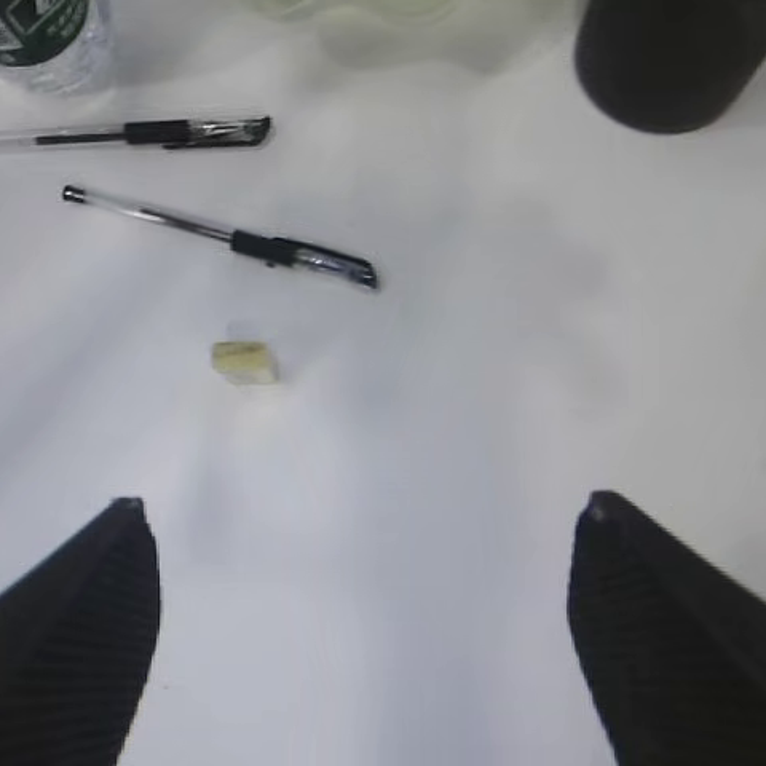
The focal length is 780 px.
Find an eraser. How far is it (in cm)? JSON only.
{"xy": [244, 361], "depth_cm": 31.9}
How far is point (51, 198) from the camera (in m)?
0.376
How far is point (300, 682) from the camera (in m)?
0.320
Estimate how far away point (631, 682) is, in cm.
9.8
